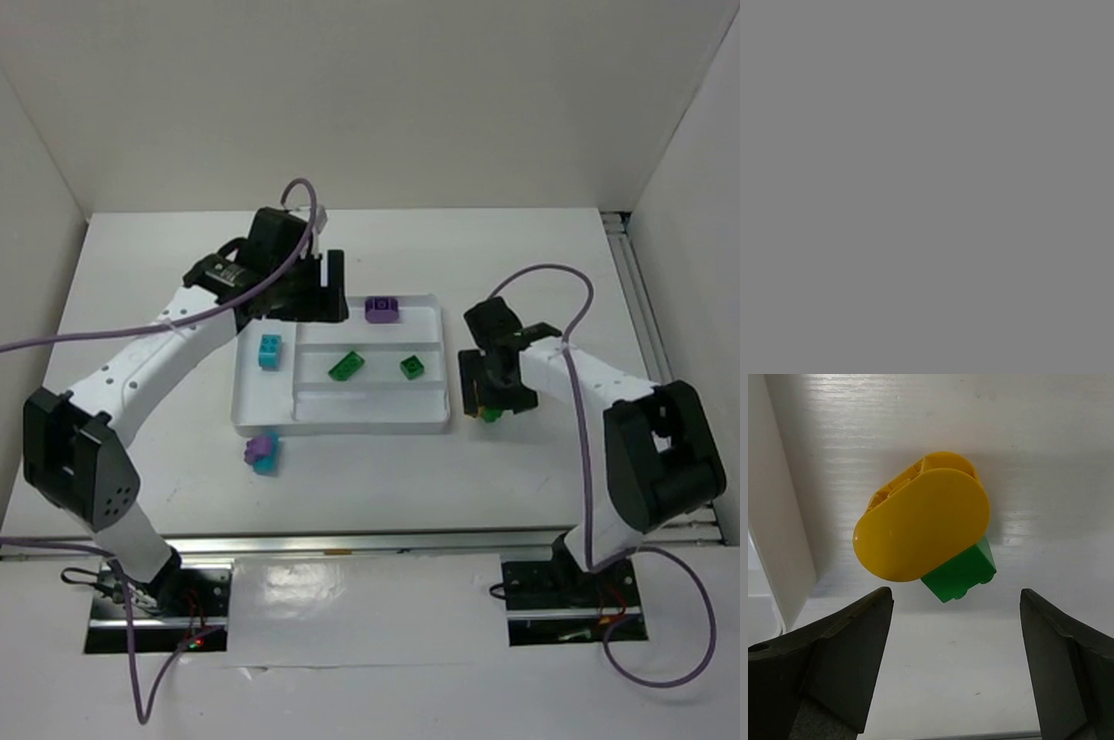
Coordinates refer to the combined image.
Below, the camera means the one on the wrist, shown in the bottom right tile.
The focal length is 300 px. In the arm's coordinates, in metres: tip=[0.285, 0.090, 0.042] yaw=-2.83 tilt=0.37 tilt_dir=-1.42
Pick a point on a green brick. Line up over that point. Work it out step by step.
Green brick: pixel (961, 575)
Going straight down, the gripper lands at: (954, 594)
Gap right in the image ≈ 0.004 m
Gap up in the image ≈ 0.011 m
Image right, in the arm's axes = (cos(yaw), sin(yaw)) = (cos(-2.83), sin(-2.83)) = (-0.952, -0.307)
Image up, in the arm's axes = (-sin(yaw), cos(yaw)) = (0.307, -0.952)
Move = gap right × image right + gap up × image up = 0.004 × (-0.952, -0.307) + 0.011 × (0.307, -0.952) = (0.000, -0.012) m
New position = tip + move = (0.285, 0.090) + (0.000, -0.012) = (0.285, 0.078) m
Length of the move = √(0.000² + (-0.012)²) = 0.012 m
Lined up already (within 0.02 m)? 0.012 < 0.02, so yes
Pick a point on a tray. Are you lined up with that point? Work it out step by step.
Tray: pixel (784, 527)
Going straight down, the gripper lands at: (954, 594)
Gap right in the image ≈ -0.077 m
Gap up in the image ≈ 0.034 m
Image right, in the arm's axes = (cos(yaw), sin(yaw)) = (cos(-2.83), sin(-2.83)) = (-0.952, -0.307)
Image up, in the arm's axes = (-sin(yaw), cos(yaw)) = (0.307, -0.952)
Move = gap right × image right + gap up × image up = -0.077 × (-0.952, -0.307) + 0.034 × (0.307, -0.952) = (0.084, -0.009) m
New position = tip + move = (0.285, 0.090) + (0.084, -0.009) = (0.369, 0.081) m
Length of the move = √(0.084² + (-0.009)²) = 0.084 m
Lined up (within 0.02 m)? 0.084 ≥ 0.02, so no
